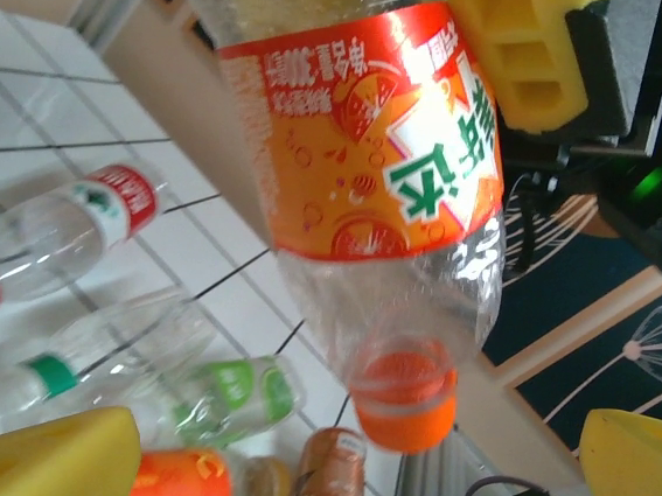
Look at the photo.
For the orange-and-yellow label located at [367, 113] to get to the bottle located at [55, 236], it must be dragged across the image to the left.
Relative to the orange-and-yellow label, the bottle in camera depth is farther.
